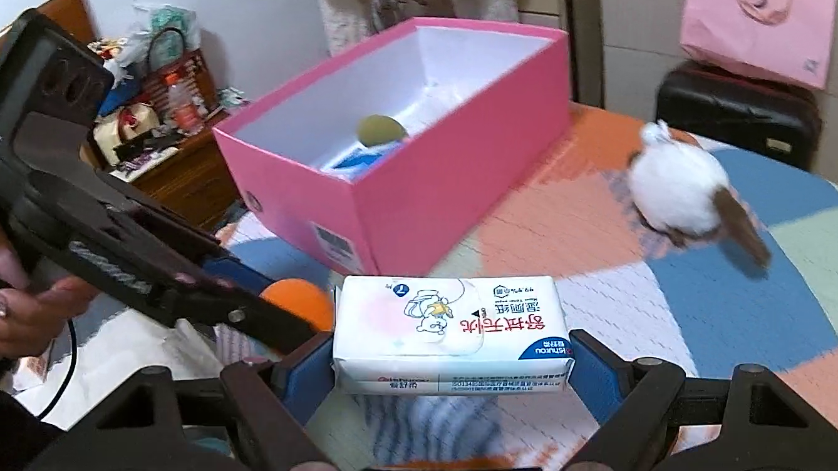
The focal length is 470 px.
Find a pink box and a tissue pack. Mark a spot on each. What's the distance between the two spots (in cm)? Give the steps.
Pink box: at (458, 171), depth ≈ 33.9 cm
Tissue pack: at (451, 333), depth ≈ 13.5 cm
Offset in the image plane ≈ 7.6 cm
Depth offset = 33.9 - 13.5 = 20.4 cm
Distance = sqrt(offset in the image plane^2 + depth offset^2) = sqrt(7.6^2 + 20.4^2) = 21.8 cm
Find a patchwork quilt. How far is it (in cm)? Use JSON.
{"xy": [739, 301], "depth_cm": 27.7}
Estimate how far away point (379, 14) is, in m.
1.468
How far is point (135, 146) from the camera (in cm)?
102.8
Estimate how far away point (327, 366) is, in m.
0.126
